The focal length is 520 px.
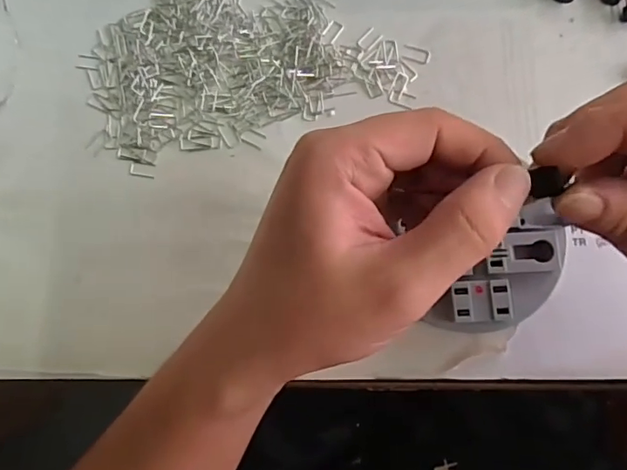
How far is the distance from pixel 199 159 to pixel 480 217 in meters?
0.19

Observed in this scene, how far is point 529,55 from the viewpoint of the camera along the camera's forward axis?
309mm

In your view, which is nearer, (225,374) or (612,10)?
(225,374)

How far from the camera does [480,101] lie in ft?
1.00

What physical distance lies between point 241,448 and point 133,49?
237mm

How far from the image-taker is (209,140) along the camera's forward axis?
1.007ft

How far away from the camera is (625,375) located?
0.950ft

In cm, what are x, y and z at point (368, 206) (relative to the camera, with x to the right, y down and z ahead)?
(1.9, -1.1, 18.2)

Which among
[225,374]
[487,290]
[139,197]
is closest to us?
[225,374]

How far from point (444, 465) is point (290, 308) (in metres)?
0.25

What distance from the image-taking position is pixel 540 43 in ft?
1.01

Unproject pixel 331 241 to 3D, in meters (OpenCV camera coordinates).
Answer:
(0.006, 0.001, 0.175)

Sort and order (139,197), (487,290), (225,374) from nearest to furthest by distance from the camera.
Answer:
(225,374)
(487,290)
(139,197)

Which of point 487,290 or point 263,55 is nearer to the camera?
point 487,290

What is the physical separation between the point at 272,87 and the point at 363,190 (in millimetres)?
150

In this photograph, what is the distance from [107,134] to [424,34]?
20.3 cm

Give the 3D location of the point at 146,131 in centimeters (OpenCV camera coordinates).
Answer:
(-10.1, -6.3, 30.3)

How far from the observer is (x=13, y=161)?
297 mm

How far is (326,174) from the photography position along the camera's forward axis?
176mm

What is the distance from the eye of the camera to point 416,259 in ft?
0.56

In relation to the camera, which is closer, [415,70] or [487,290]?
[487,290]

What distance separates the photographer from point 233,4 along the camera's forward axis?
1.017 feet

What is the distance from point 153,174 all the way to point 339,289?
6.96 inches
